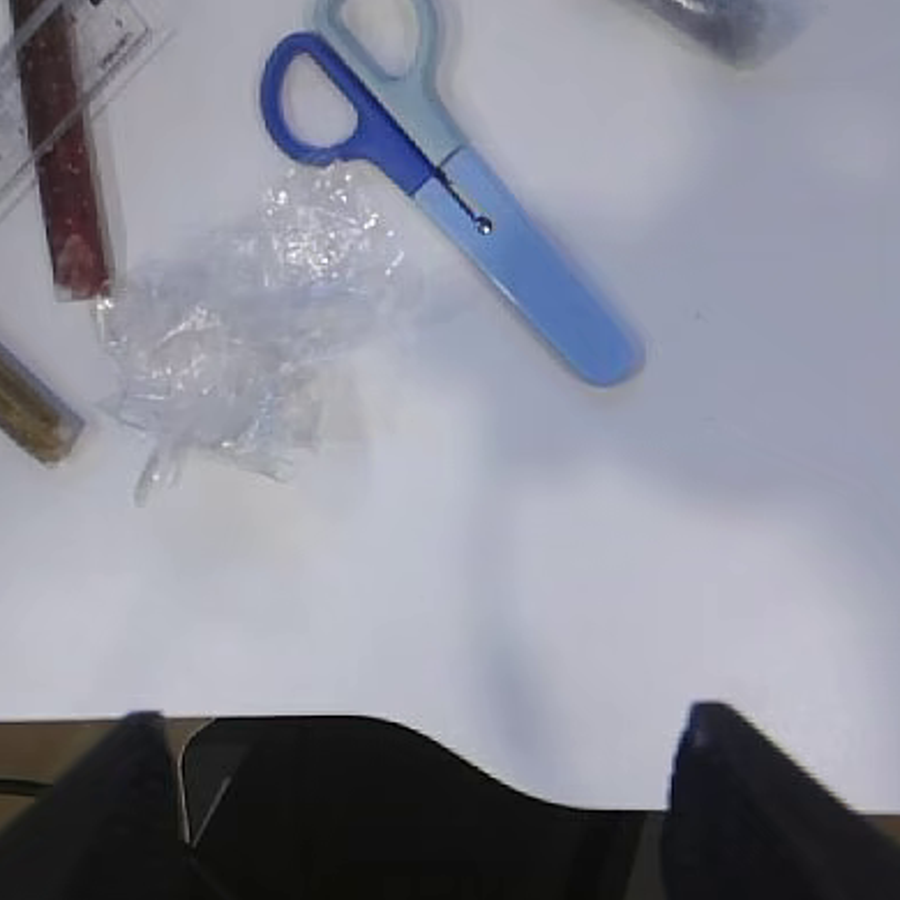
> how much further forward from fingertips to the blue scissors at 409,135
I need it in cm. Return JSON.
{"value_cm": 19.6}
